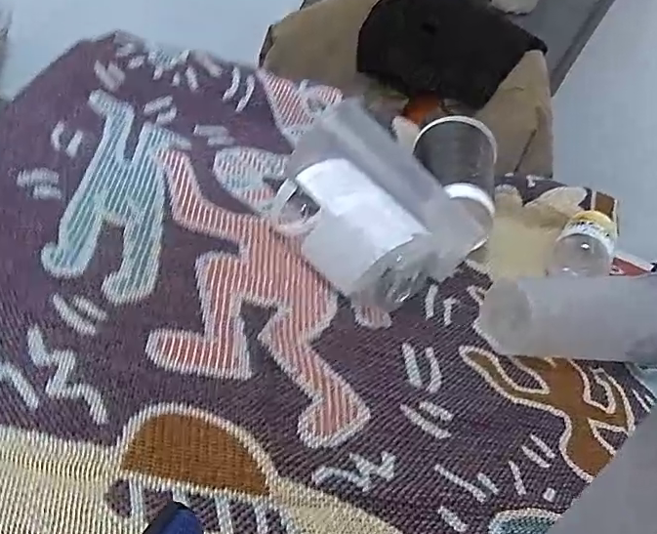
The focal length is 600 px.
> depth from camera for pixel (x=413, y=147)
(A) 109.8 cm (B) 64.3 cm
(B)
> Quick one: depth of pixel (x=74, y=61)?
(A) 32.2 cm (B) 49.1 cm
(B)
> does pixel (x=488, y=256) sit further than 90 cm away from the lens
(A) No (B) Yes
(A)
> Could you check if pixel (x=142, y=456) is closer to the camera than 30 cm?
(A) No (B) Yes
(B)
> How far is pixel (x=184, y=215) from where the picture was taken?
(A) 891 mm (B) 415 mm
(B)
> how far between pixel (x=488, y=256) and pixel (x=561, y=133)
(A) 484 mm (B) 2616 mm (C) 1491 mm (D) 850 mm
(C)
